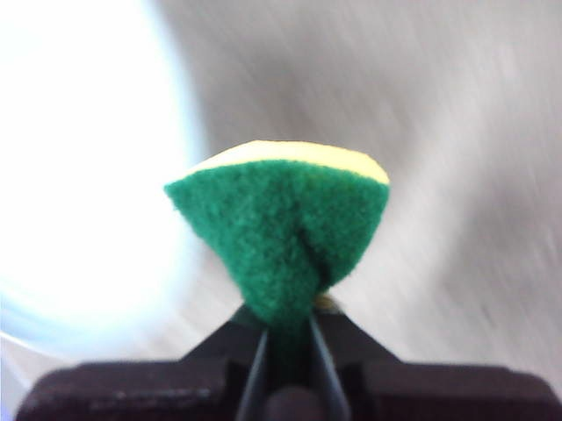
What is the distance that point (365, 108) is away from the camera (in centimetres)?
29.8

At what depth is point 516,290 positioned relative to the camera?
0.229 m

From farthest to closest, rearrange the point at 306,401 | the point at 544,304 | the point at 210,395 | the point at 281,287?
the point at 544,304 → the point at 281,287 → the point at 306,401 → the point at 210,395

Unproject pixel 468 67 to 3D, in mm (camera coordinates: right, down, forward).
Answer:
(126, -99, 279)

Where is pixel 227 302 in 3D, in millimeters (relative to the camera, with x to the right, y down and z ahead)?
(-45, 70, 296)

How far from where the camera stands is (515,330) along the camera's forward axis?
0.224 m

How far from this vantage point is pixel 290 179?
0.306 feet

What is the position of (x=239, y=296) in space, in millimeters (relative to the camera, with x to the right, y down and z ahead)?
(-37, 65, 296)

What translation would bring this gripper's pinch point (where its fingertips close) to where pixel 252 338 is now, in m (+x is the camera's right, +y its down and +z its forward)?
(-0.008, 0.003, -0.045)

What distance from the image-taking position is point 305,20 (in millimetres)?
328

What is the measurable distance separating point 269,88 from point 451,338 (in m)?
0.228

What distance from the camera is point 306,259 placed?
10.0 cm

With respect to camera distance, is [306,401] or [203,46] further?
[203,46]

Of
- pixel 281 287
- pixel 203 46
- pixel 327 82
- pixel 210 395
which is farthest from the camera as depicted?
pixel 203 46

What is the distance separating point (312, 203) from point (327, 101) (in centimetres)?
23.0

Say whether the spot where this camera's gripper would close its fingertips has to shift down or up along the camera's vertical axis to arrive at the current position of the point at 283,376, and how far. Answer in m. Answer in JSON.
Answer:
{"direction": "down", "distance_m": 0.018}

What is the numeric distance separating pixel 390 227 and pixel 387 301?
0.049 meters

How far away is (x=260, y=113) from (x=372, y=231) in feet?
0.777

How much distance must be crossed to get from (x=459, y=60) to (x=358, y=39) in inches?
3.05

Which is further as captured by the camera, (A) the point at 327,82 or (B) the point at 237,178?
(A) the point at 327,82

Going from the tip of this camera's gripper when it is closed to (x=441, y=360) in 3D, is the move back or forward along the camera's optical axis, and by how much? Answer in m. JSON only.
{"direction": "forward", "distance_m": 0.102}

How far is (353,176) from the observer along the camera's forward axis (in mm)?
97

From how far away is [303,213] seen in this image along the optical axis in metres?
0.096

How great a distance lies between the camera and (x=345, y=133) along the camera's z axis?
0.298 m

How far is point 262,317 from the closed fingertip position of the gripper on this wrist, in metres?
0.037

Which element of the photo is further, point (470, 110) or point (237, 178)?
point (470, 110)

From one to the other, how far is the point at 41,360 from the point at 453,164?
1.151 feet
